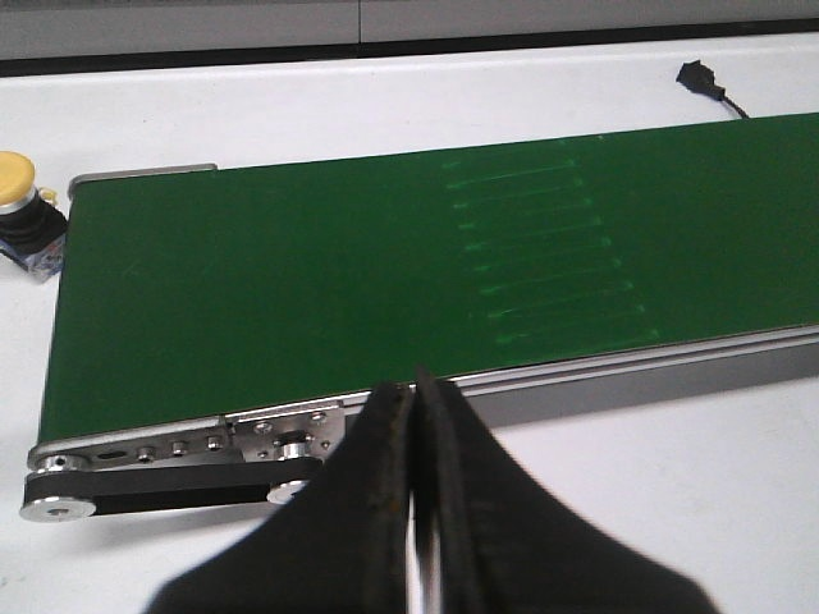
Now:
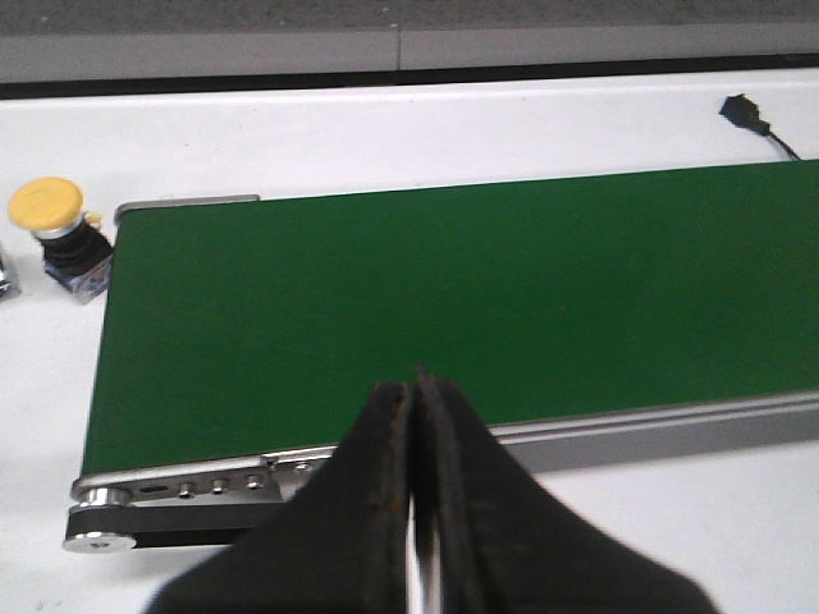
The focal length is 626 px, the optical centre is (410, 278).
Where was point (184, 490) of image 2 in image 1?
[143, 454]
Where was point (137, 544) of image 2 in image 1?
[97, 509]
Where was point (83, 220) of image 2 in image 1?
[37, 195]
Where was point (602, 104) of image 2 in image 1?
[562, 73]
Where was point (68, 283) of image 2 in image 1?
[23, 261]
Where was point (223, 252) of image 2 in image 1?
[180, 220]
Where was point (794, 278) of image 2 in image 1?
[746, 231]
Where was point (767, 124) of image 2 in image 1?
[722, 89]
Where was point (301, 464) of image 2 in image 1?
[261, 424]
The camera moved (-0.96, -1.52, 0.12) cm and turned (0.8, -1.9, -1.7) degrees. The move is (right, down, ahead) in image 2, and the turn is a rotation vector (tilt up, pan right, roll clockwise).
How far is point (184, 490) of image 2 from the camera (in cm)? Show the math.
In image 1: (143, 454)
Lens distortion: small
Without the rotation = (143, 454) rotated by (-0.8, 1.9, 1.7) degrees = (161, 453)
Shift in y = 453 - 490 = -37 px
Pixels from centre = 453 - 278 = 175 px
Depth = (focal length * move down - pixels from centre * move ahead) / shift = (626 * (-1.52) - 175 * 0.12) / (-37) = (-951.52 - 21) / (-37) = -972.52 / (-37) = 26.3 cm
